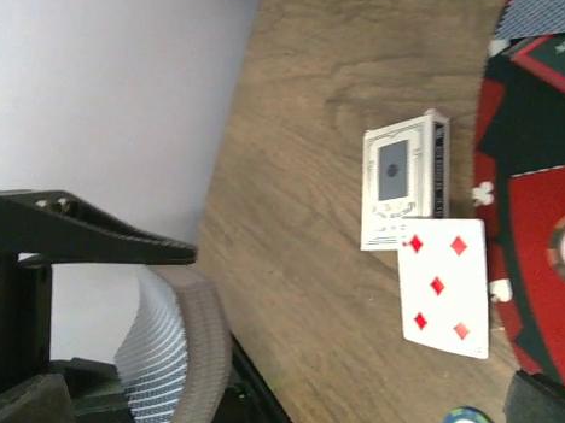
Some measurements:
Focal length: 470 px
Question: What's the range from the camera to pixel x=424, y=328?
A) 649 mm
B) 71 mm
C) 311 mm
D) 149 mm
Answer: C) 311 mm

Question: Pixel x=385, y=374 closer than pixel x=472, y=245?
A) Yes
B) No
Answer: B) No

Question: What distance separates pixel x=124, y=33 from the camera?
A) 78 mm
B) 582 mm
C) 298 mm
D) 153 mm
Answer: B) 582 mm

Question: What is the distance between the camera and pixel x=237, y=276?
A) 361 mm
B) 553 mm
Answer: B) 553 mm

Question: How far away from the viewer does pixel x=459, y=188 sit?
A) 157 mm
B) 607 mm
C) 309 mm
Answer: C) 309 mm

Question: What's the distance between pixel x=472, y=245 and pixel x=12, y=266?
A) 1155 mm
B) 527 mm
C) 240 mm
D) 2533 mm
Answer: C) 240 mm

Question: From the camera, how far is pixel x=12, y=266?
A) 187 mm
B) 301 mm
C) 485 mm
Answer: A) 187 mm

